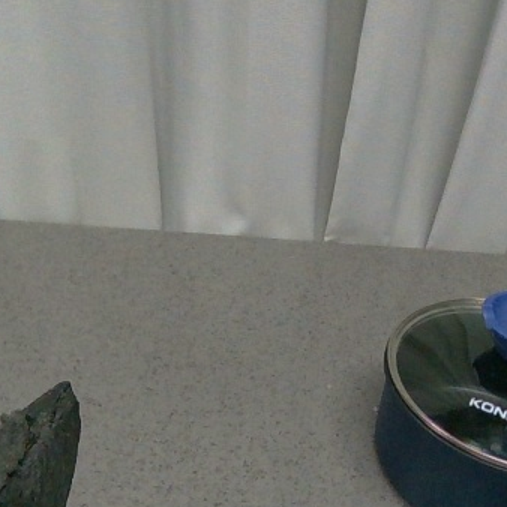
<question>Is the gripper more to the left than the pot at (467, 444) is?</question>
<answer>yes</answer>
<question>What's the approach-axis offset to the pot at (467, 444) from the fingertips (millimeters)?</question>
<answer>~182 mm</answer>
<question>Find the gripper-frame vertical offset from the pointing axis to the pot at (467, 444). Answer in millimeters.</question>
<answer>185 mm down</answer>
